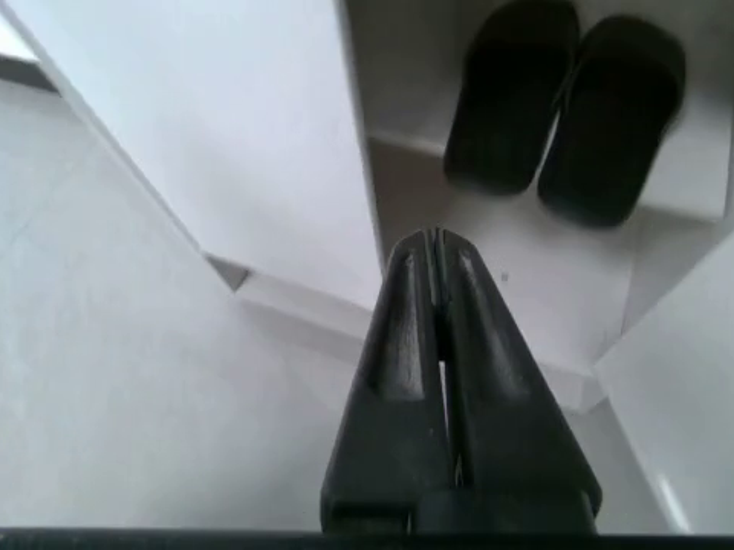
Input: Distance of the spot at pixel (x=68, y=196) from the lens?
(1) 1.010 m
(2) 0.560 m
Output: (1)
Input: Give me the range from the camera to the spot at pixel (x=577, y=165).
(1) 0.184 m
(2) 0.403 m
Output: (2)
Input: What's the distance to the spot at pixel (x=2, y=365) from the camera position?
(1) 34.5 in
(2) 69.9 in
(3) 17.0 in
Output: (1)
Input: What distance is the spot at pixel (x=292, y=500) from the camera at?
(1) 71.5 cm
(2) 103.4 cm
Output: (1)
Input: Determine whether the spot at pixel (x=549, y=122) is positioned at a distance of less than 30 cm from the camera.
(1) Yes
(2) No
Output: (2)
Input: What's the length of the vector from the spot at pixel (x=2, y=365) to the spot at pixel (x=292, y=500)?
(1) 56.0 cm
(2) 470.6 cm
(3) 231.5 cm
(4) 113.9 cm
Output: (1)
